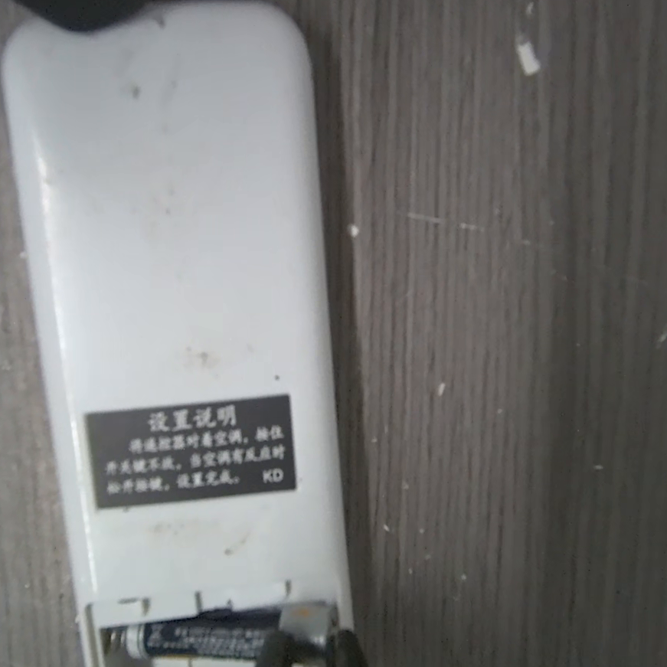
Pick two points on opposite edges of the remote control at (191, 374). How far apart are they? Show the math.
Physical size ≈ 5.1 cm
Opposite edges: (45, 391), (332, 358)
Size in the image = sqrt((332 - 45)^2 + (391 - 358)^2) = 289 px
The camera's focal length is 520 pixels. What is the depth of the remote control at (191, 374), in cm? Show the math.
Depth = focal length * physical size / size in the image = 520 * 5.1 / 289 = 9.2 cm
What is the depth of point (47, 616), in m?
0.116
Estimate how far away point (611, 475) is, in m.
0.115
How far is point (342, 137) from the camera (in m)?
0.105
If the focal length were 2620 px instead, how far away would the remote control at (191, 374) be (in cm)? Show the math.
Depth = focal length * physical size / size in the image = 2620 * 5.1 / 289 = 46.2 cm
